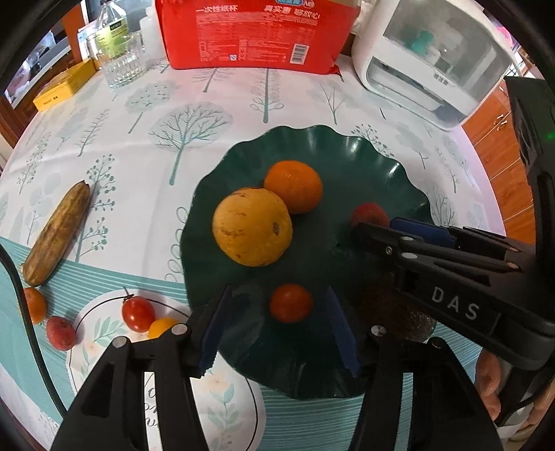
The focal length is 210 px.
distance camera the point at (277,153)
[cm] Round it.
18

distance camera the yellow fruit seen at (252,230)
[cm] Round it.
12

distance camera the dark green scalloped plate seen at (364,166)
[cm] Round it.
20

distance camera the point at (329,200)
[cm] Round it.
19

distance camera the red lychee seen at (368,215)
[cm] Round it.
16

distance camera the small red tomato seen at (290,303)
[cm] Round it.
14

